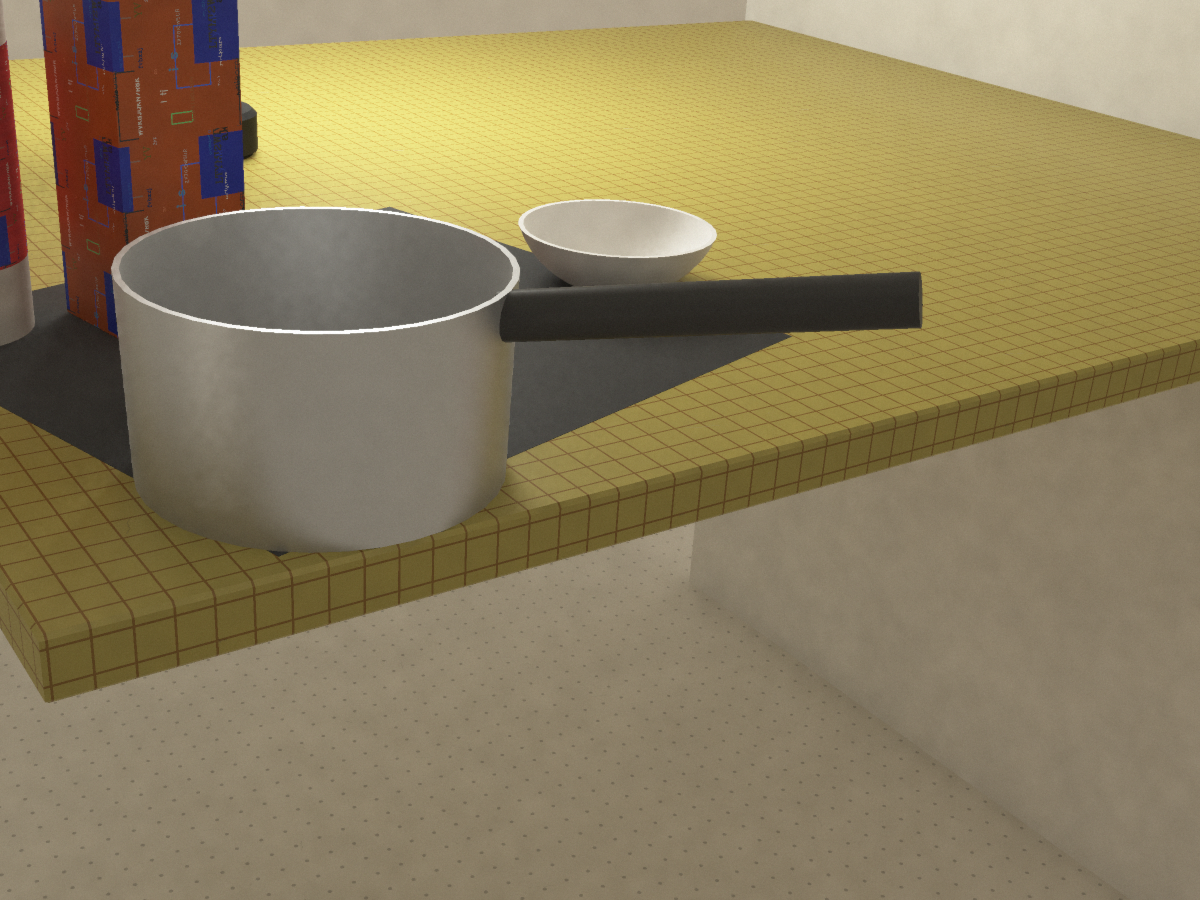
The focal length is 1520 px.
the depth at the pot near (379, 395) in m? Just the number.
0.59

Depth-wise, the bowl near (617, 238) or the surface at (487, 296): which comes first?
surface at (487, 296)

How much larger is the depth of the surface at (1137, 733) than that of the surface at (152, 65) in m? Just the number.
0.88

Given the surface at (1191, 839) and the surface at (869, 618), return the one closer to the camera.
surface at (1191, 839)

